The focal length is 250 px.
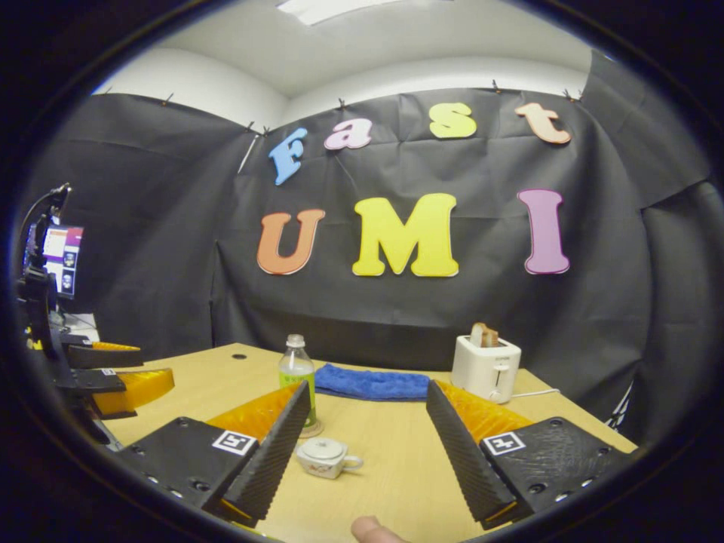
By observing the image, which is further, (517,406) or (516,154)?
(516,154)

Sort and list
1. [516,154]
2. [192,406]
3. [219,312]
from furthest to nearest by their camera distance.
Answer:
[219,312]
[516,154]
[192,406]

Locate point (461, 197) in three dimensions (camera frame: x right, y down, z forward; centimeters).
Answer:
(35.6, -30.9, 81.4)

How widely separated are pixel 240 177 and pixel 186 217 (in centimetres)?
46.7

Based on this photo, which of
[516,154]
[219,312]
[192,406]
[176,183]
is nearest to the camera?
[192,406]

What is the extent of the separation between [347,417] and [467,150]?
3.583 ft

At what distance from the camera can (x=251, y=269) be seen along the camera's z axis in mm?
1154

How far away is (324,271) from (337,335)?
0.946 feet

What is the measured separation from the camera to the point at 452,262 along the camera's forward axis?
79.2 centimetres

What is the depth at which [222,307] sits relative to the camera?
3.900 ft

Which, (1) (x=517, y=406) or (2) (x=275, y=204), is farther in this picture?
(2) (x=275, y=204)

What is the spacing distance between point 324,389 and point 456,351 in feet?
1.339

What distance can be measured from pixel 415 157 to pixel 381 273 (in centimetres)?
56.2

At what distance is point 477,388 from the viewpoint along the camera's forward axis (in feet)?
1.513

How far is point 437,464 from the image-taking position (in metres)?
0.263

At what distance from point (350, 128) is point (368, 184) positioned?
1.521 feet

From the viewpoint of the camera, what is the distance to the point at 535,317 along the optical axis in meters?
0.662

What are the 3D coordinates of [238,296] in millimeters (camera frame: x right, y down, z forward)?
(-643, 135, 1175)

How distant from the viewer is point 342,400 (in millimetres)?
541

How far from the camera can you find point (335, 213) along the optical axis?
101.5 cm

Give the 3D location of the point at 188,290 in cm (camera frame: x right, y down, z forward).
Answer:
(-90.5, 8.7, 105.7)

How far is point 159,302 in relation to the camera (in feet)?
2.927

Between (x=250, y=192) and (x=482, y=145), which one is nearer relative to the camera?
(x=482, y=145)
